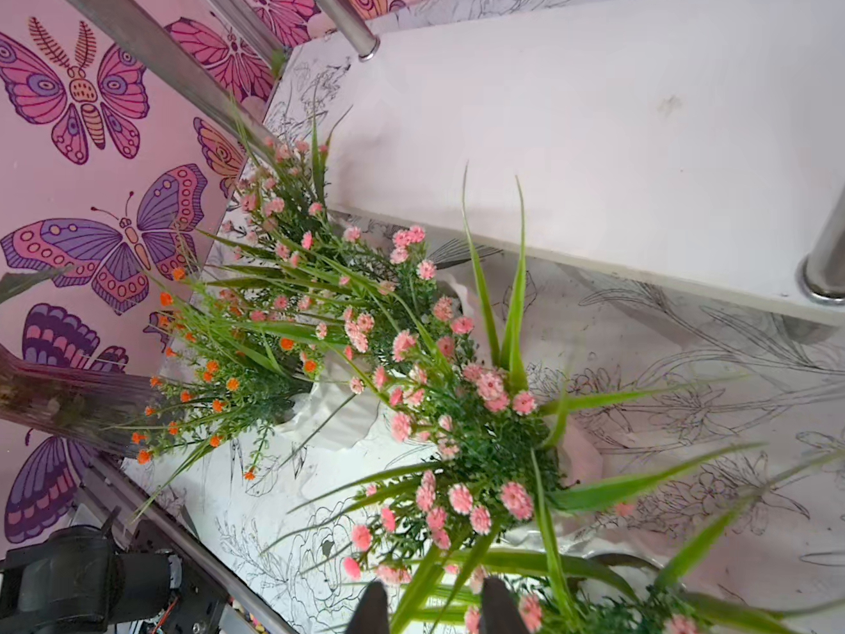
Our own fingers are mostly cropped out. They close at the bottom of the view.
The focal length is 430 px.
- Compute the lateral displacement of the white pot near x=346, y=430 from the center of the fingertips. In cm, please.
= left by 7.9
- Along the tool's pointing axis, how far past the tip is the white pot near x=346, y=430? In cm, please. Leave out the unit.
= 26.0
